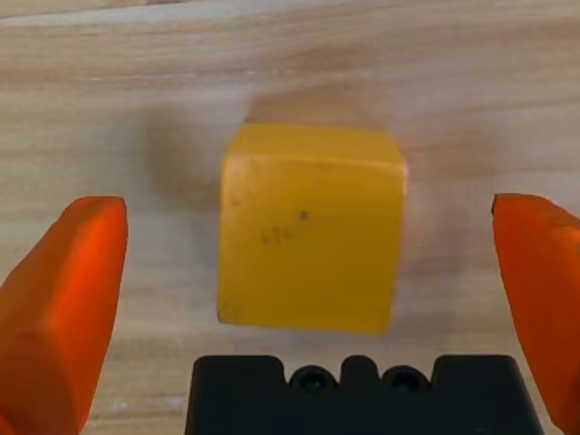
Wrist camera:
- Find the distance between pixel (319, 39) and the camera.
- About 162 millimeters.
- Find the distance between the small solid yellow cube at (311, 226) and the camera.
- About 136 millimeters.
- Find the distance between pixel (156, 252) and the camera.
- About 182 millimeters.
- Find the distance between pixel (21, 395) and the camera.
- About 93 millimeters.
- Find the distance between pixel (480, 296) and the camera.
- About 183 millimeters.
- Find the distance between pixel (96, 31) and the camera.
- About 163 millimeters.
